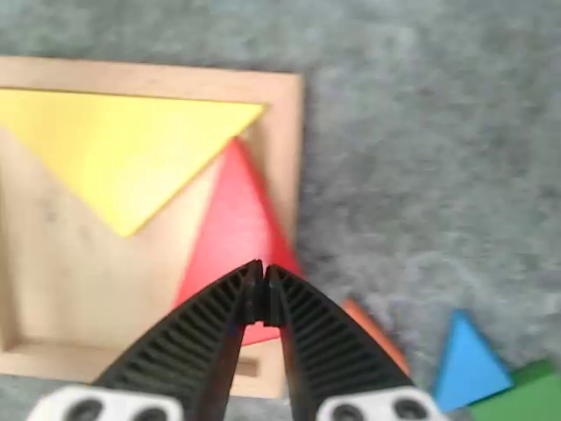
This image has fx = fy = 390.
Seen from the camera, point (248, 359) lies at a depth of 15.8 cm.
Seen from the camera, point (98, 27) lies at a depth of 13.1 cm.
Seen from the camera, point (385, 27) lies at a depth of 12.6 cm.
